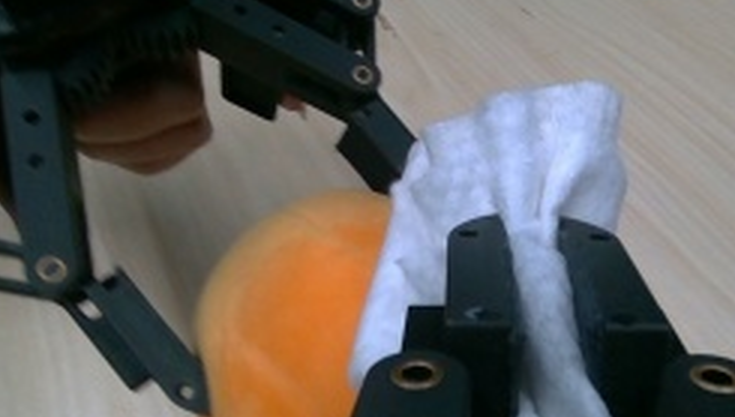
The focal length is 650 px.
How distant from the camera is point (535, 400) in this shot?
7.8 cm

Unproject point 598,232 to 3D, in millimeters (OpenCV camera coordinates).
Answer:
(36, 4, 97)

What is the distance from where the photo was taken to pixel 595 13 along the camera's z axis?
38.6cm

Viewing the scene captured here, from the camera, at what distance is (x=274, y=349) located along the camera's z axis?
0.353 ft

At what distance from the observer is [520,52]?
1.196 ft

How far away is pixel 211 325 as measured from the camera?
0.385 feet

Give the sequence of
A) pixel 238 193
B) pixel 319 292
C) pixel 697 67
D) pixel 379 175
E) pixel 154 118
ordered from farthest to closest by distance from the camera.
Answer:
pixel 697 67
pixel 238 193
pixel 154 118
pixel 379 175
pixel 319 292

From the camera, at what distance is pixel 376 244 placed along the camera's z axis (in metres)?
0.125

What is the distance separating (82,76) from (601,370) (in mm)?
135

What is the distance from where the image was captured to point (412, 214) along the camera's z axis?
12.1cm

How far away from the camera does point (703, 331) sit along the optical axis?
233 millimetres

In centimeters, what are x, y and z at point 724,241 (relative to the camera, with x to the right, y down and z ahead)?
(15.3, 1.4, 26.1)

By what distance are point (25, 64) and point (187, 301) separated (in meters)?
0.134

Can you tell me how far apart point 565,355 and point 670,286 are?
0.195m

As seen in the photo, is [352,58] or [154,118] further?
[154,118]

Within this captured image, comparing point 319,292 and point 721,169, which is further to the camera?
point 721,169

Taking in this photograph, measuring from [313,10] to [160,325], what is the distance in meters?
0.090
